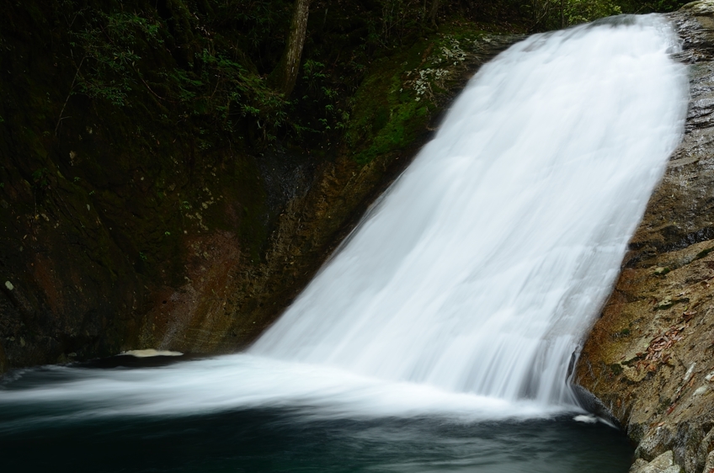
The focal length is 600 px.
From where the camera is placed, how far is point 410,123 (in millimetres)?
9774

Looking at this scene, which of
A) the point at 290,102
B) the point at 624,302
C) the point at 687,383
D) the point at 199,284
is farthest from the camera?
the point at 290,102

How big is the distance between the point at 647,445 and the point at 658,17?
352 inches

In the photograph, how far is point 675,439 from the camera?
3346mm

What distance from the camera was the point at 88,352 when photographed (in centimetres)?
704

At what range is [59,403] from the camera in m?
5.53

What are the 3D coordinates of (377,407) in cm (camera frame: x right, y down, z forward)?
(18, 153, 534)

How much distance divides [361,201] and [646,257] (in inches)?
184

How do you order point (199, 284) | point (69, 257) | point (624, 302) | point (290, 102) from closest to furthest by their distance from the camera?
1. point (624, 302)
2. point (69, 257)
3. point (199, 284)
4. point (290, 102)

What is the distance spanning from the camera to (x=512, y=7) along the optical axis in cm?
1720

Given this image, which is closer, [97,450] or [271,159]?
[97,450]

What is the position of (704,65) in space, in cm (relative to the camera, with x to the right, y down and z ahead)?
(473, -233, 817)

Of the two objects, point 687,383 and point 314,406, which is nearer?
point 687,383

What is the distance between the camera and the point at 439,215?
8204 millimetres

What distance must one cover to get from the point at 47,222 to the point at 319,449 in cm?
427

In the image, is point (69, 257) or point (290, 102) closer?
point (69, 257)

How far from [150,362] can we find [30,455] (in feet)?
9.66

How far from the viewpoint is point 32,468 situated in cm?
407

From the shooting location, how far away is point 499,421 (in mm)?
4811

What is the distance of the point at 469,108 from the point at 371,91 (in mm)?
1733

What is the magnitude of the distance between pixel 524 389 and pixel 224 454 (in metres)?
2.59

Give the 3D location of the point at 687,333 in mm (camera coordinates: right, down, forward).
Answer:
(2426, 714, 4393)

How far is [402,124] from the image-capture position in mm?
9765
